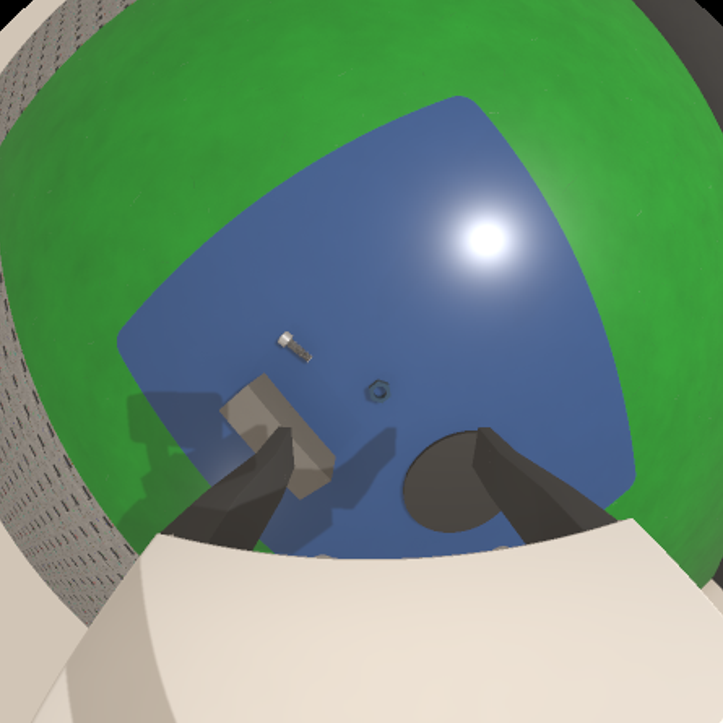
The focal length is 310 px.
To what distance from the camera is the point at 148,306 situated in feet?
0.64

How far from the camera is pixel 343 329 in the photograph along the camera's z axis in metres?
0.20

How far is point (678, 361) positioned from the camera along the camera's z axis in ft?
0.63

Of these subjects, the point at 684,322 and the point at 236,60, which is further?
the point at 684,322

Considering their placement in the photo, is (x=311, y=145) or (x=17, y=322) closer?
(x=311, y=145)

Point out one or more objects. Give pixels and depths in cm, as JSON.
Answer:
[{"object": "block", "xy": [272, 413], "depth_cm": 17.5}, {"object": "coaster", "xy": [447, 486], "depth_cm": 21.2}, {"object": "bolt", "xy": [293, 345], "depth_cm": 19.1}, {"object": "nut", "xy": [382, 397], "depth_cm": 19.9}]

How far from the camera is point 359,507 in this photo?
0.725ft

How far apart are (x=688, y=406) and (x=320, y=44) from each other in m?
0.48

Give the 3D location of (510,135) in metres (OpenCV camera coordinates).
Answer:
(0.106, -0.164, 0.167)

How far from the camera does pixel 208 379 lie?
0.20 m

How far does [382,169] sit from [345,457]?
7.72 inches

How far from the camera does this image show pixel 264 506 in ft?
0.30

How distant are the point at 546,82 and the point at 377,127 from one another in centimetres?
16.1

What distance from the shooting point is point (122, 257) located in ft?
0.61

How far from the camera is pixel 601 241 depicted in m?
0.18

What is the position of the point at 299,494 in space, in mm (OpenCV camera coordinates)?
(-40, 84, 184)

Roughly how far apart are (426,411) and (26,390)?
86.77 inches

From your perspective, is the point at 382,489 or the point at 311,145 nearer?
the point at 311,145
